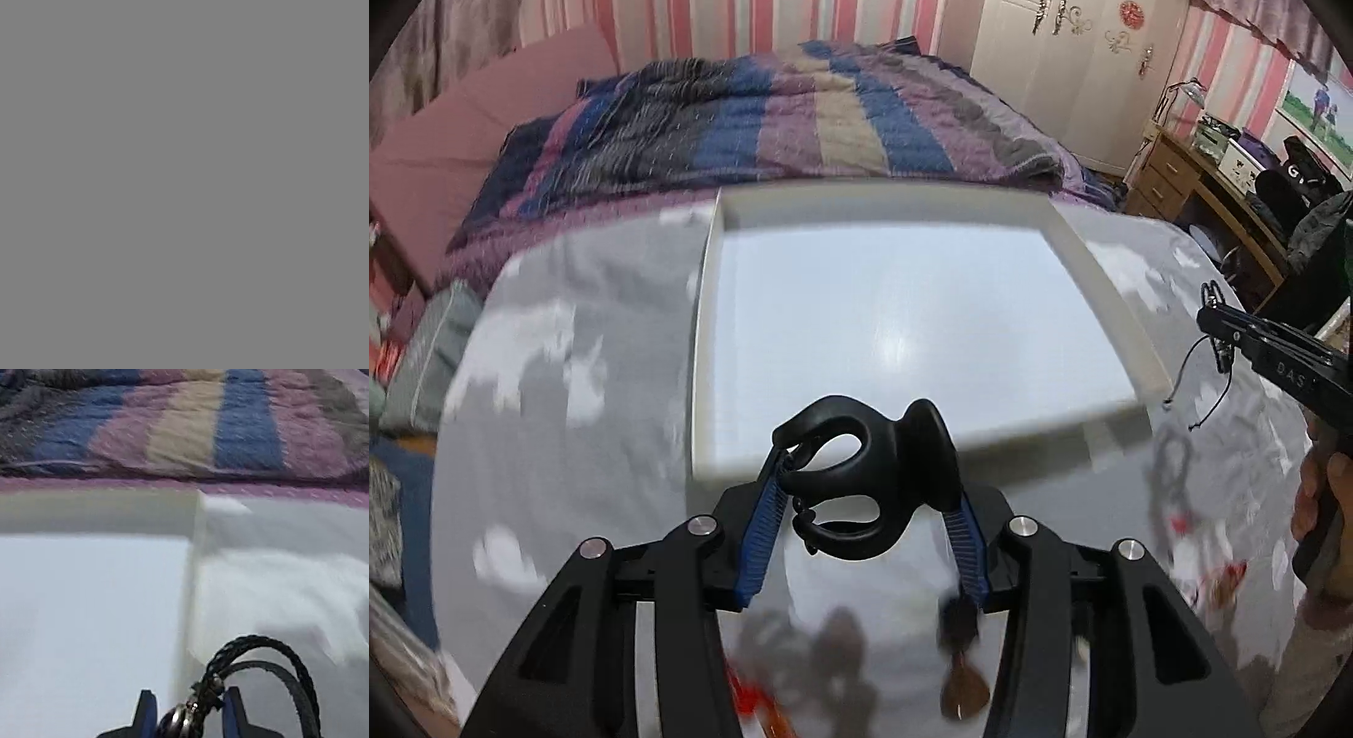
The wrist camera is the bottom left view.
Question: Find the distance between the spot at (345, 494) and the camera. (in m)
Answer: 0.851 m.

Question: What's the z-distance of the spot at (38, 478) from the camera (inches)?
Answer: 38.0 in.

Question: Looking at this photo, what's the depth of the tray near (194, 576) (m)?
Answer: 0.287 m.

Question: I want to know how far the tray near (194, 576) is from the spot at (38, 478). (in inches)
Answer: 32.1 in.

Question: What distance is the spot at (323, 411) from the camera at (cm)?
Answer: 110.5 cm.

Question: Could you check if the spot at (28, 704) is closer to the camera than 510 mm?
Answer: Yes.

